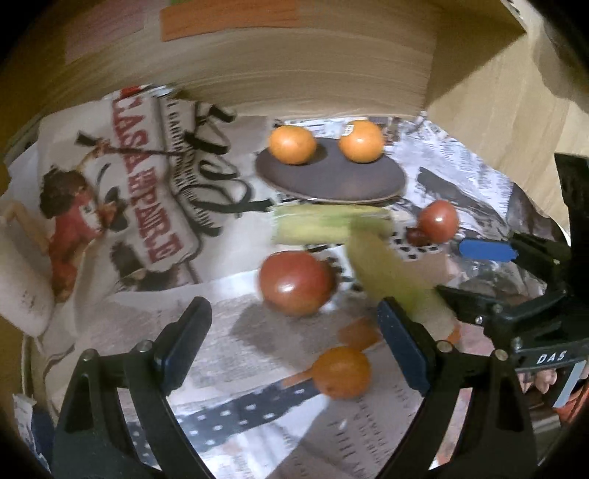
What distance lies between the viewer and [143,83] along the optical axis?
0.225 meters

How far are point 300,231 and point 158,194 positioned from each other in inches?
7.72

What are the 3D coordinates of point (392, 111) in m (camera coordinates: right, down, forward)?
(0.211, -0.273, 0.401)

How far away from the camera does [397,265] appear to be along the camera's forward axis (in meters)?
0.134

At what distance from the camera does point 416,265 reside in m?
0.191

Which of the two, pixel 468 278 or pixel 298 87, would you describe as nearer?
pixel 468 278

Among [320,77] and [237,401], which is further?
[320,77]

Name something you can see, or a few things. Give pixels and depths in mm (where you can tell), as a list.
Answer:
- small round orange (342, 372): 105 mm
- large red tomato (295, 282): 137 mm
- red-lettered cartoon advert (122, 206): 213 mm
- pale green-yellow corn cob (331, 223): 182 mm
- white paper roll (22, 284)
- smaller red tomato (438, 221): 191 mm

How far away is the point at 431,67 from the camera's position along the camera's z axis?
322 mm

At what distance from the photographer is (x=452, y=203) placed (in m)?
0.265

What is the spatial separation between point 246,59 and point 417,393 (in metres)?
0.438

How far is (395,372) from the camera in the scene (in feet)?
0.413

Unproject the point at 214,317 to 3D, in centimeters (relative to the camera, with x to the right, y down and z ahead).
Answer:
(-6.0, 6.0, 15.4)

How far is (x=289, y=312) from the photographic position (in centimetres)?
14.0

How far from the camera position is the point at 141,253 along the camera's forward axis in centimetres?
19.0

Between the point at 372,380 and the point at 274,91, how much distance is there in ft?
1.306

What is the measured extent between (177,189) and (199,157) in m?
0.053

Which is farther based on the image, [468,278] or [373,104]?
[373,104]
